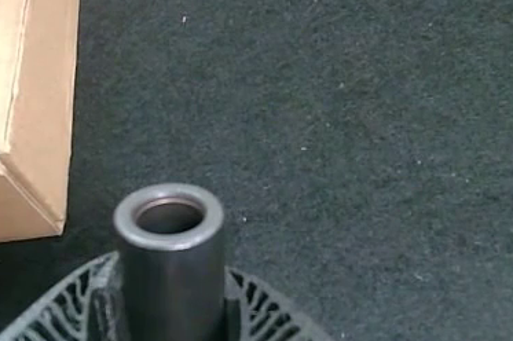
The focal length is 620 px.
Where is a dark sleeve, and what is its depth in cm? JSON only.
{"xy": [167, 319], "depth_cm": 10.9}
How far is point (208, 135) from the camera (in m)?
0.188
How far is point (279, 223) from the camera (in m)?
0.169
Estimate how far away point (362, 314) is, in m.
0.153
